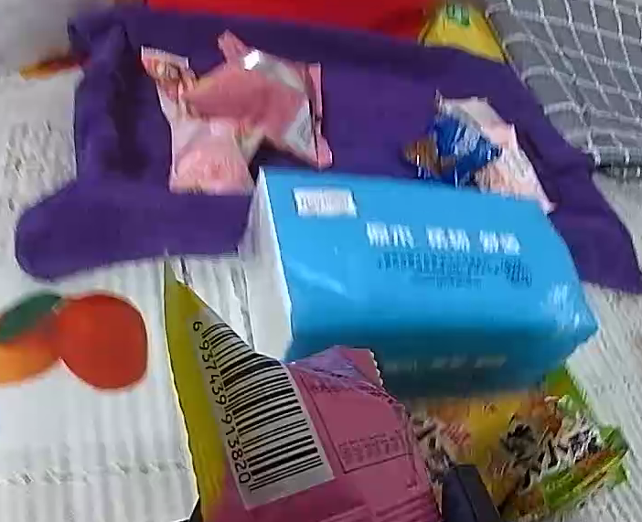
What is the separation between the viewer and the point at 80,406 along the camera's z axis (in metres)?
0.21

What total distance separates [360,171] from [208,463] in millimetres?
285

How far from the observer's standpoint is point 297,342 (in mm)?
200

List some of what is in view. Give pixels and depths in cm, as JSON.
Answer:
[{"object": "green packet", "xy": [545, 449], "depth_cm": 20.5}, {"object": "blue tissue pack", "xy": [419, 275], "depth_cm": 22.4}]

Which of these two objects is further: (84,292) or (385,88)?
(385,88)

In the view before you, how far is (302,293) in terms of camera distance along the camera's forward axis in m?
0.21

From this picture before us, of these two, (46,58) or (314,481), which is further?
(46,58)

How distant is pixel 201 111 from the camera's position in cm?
30.6

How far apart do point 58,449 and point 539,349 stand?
21.5 centimetres

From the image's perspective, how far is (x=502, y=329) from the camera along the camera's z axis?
8.92 inches

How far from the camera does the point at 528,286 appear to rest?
24.0 cm

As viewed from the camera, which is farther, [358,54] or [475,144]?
[358,54]

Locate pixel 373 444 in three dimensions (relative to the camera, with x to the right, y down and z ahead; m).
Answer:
(0.009, 0.033, 0.096)

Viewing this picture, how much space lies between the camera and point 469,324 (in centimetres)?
22.1

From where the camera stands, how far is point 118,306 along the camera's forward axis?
24.6 cm

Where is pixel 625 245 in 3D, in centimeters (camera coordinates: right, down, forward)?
(20.6, -1.6, 34.3)

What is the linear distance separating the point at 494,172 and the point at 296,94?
14.4 cm

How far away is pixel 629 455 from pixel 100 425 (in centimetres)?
27.0
